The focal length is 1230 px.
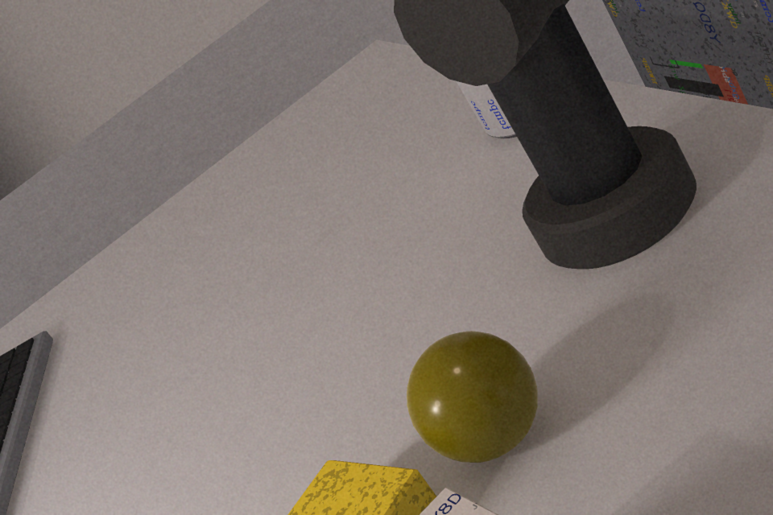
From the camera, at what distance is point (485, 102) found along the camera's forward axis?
908 mm

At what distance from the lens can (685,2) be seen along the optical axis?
4.144ft

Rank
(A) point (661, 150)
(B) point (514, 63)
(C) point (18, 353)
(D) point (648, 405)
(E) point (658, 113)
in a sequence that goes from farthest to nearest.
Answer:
(C) point (18, 353) → (E) point (658, 113) → (A) point (661, 150) → (B) point (514, 63) → (D) point (648, 405)

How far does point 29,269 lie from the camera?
13.012 feet

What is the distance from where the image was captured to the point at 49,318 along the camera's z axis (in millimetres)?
1134

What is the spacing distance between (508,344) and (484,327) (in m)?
0.12

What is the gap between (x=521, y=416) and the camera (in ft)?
1.99

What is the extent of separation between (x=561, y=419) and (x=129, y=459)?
34.1cm

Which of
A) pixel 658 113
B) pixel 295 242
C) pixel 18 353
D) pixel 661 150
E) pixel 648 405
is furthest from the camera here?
pixel 18 353

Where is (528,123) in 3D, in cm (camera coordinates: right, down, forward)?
(8.1, -7.6, 69.9)

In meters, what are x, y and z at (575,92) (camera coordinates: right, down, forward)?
(0.105, -0.092, 0.686)

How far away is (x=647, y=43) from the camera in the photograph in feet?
4.53

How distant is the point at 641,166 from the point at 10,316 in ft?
10.70

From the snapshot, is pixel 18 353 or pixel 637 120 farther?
pixel 18 353

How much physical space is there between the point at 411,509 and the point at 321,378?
0.648 feet

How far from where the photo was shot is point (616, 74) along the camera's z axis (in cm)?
285.2

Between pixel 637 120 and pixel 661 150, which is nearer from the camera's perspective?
pixel 661 150

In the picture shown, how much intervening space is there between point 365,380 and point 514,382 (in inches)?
6.91

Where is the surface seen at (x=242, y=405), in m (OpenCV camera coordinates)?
(-0.095, 0.098, 0.816)

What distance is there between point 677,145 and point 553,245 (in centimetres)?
9.4

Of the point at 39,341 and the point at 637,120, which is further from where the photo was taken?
the point at 39,341

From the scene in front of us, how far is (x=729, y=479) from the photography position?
539 millimetres

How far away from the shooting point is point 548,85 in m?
0.68
